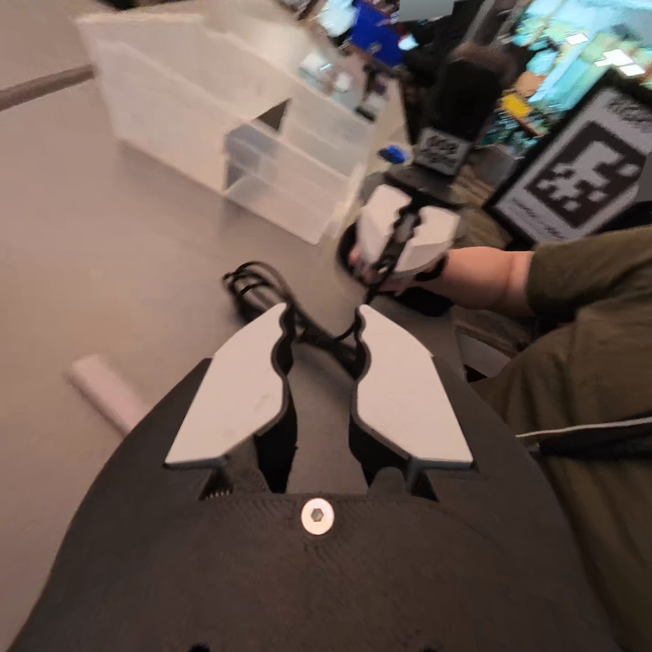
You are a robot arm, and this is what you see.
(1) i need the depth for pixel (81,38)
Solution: 16.3 inches
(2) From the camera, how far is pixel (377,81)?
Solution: 49.4 inches
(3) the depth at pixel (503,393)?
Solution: 13.0 inches
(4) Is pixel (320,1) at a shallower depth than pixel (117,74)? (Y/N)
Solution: N
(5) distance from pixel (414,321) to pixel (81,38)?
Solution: 25.7 inches
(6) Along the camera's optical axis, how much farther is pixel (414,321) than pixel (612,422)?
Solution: 5.8 inches
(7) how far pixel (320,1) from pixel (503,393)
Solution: 42.3 inches
